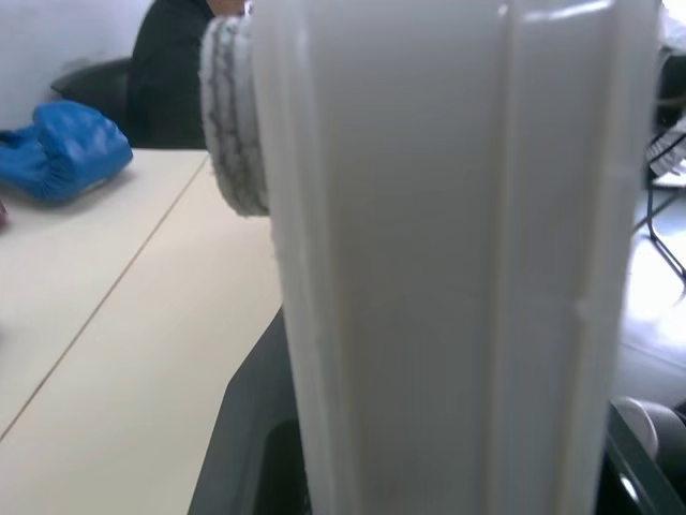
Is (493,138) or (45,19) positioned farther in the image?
(45,19)

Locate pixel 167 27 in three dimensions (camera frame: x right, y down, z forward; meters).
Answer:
(-0.333, -0.441, 0.792)

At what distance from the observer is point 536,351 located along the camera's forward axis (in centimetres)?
5.9

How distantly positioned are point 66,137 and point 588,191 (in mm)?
605

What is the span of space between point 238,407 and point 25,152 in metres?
0.60

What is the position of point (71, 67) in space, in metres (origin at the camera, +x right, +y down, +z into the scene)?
(-0.522, -0.370, 0.799)

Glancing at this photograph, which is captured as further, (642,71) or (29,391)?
(29,391)

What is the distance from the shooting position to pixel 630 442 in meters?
0.07

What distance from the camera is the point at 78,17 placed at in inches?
31.48

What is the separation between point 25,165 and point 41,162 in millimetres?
18

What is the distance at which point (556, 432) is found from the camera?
0.06m

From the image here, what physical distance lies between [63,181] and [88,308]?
200 mm

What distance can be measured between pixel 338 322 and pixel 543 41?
43 millimetres

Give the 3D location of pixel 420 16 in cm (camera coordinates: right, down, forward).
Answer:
(0.9, -2.9, 4.9)

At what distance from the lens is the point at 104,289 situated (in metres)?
0.41

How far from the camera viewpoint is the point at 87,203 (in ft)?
1.74

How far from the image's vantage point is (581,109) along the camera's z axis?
5.0 centimetres

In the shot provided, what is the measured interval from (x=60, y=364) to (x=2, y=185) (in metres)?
0.35

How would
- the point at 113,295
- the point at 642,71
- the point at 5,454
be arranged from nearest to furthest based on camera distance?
the point at 642,71, the point at 5,454, the point at 113,295

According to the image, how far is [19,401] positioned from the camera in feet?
1.02

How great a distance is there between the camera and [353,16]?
49 mm

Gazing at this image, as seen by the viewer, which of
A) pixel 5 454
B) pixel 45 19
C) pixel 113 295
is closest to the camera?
pixel 5 454

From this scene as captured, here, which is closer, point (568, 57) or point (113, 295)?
point (568, 57)
